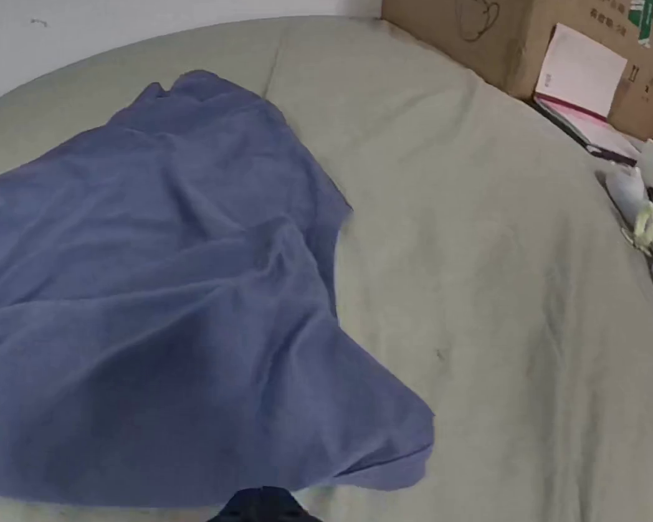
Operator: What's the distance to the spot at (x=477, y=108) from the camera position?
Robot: approx. 0.434 m
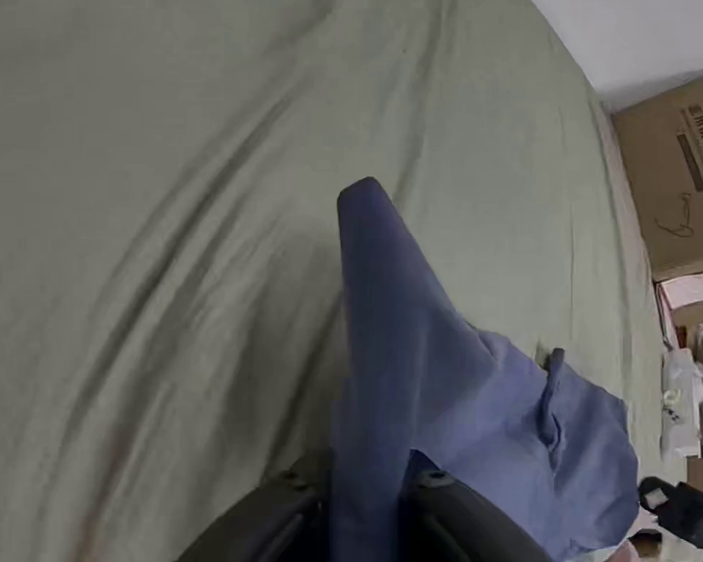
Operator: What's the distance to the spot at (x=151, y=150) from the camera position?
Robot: approx. 0.146 m
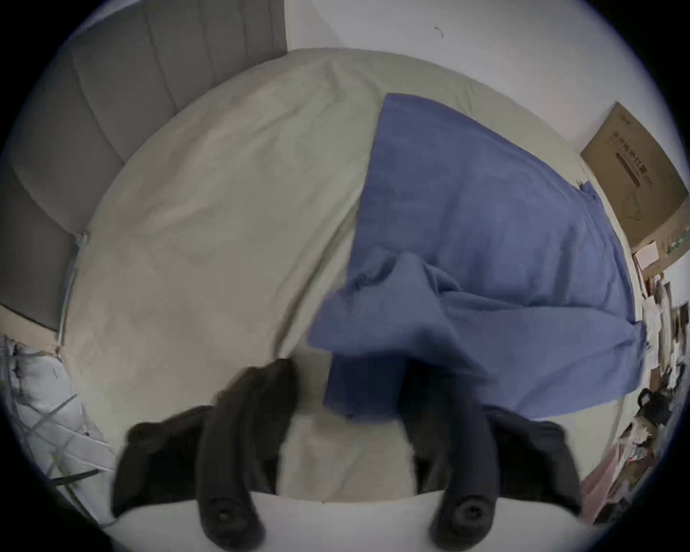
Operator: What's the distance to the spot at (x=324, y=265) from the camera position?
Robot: approx. 0.113 m
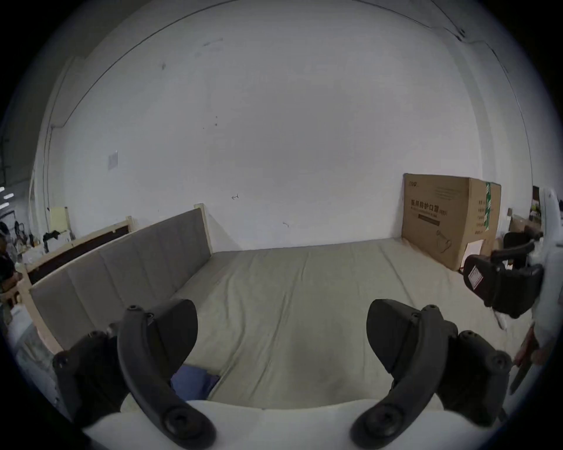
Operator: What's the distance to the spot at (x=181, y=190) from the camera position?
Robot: approx. 1.110 m
